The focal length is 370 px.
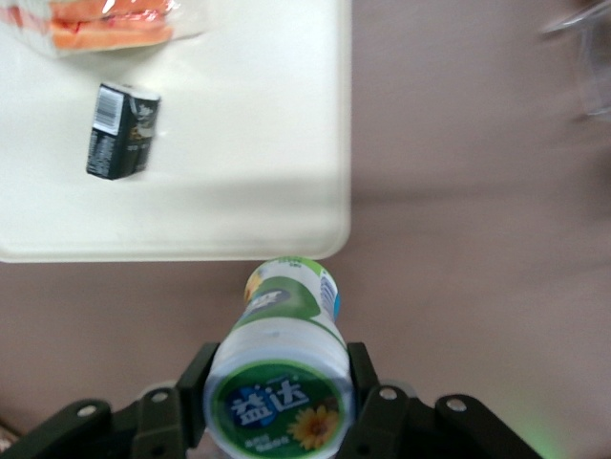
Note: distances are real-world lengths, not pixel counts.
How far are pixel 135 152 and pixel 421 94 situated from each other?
252 mm

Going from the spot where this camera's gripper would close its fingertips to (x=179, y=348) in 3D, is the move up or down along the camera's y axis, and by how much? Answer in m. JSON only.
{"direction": "down", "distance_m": 0.082}

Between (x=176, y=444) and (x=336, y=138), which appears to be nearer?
(x=176, y=444)

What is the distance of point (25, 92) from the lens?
12.95 inches

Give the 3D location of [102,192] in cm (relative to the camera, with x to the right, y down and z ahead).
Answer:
(-20.3, -3.7, 35.8)

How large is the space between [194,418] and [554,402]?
1.551ft

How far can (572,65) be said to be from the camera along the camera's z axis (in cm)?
30.8

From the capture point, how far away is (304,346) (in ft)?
0.399

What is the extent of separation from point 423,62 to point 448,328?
27.0cm

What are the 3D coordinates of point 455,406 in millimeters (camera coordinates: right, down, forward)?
(39, 47, 97)

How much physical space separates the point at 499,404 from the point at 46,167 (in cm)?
55.5

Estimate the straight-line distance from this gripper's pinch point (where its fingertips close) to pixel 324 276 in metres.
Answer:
0.054

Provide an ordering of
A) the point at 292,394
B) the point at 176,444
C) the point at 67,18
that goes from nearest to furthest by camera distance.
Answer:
the point at 176,444, the point at 292,394, the point at 67,18

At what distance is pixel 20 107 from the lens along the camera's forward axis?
0.333 m

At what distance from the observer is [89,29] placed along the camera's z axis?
0.777 feet

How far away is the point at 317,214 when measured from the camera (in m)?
0.357

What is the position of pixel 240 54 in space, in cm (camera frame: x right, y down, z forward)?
(-6.0, -15.1, 31.3)

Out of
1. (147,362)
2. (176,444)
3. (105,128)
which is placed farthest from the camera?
(147,362)

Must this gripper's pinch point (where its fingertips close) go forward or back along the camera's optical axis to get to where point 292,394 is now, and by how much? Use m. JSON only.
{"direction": "back", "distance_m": 0.035}

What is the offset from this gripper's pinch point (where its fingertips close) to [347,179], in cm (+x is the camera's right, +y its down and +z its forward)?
(4.6, -10.1, 19.3)

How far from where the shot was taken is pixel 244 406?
121 mm

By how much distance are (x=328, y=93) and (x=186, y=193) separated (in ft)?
0.536

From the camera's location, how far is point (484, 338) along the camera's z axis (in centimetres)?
40.3

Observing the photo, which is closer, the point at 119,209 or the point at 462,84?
the point at 462,84

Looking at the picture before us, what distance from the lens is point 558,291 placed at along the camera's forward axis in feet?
1.247

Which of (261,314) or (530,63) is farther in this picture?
(530,63)

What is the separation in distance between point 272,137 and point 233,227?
3.79 inches
